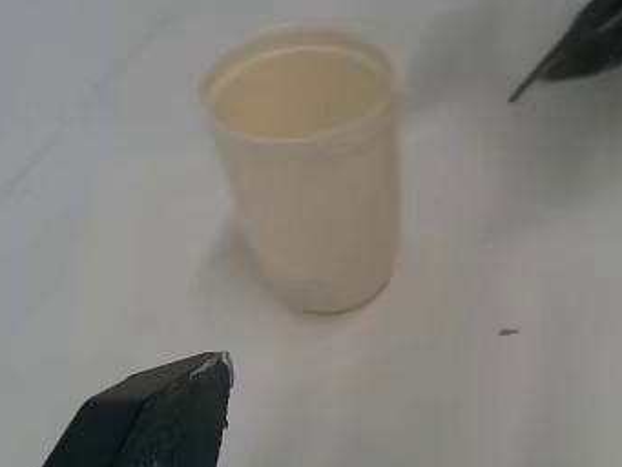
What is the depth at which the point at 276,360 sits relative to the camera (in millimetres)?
254

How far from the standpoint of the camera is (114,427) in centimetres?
7.5

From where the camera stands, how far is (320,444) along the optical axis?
228 mm

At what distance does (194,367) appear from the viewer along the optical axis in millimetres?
95

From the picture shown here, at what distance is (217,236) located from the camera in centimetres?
30.0

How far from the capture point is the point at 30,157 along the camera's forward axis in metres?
0.36

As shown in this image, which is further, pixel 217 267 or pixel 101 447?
pixel 217 267

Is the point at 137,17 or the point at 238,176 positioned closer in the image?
the point at 238,176

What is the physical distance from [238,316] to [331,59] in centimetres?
9.8

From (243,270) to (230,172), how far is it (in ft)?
0.20

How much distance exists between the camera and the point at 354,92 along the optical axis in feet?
0.79

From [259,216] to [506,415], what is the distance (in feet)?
0.34

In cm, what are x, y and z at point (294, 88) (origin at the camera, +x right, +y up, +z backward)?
(-0.5, 4.7, -24.6)

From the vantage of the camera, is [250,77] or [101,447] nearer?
[101,447]

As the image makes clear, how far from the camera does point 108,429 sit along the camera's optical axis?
0.245 feet

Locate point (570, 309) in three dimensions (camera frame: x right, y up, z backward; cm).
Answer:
(9.3, -2.7, -24.8)

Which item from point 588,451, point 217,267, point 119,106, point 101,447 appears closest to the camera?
point 101,447

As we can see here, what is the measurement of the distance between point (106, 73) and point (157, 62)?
0.087 feet

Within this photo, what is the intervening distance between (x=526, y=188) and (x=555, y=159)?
23 mm

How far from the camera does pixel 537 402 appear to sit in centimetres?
22.5

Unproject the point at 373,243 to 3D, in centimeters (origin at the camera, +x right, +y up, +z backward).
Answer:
(2.2, -0.4, -24.9)

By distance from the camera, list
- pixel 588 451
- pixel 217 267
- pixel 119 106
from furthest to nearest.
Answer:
pixel 119 106
pixel 217 267
pixel 588 451

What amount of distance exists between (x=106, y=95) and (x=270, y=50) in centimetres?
16.9
